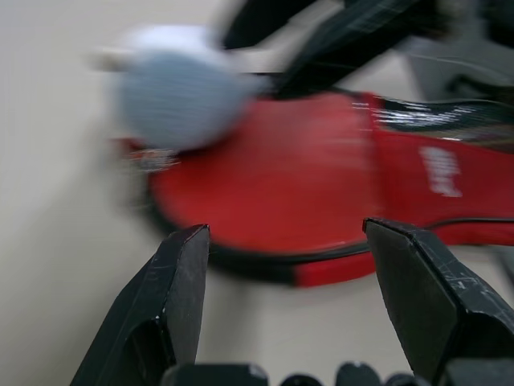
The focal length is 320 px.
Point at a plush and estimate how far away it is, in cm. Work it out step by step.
Pixel: (177, 89)
Edge pixels: (129, 129), (214, 37)
Size in pixels = sqrt((214 - 129)^2 + (129 - 37)^2) = 125 px
Real size: about 6.6 cm
Distance from the camera = focal length * real size / size in pixels = 320 * 6.6 / 125 = 16.9 cm
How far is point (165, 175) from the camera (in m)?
0.179
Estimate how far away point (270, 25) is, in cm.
15.3
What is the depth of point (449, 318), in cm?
6.1
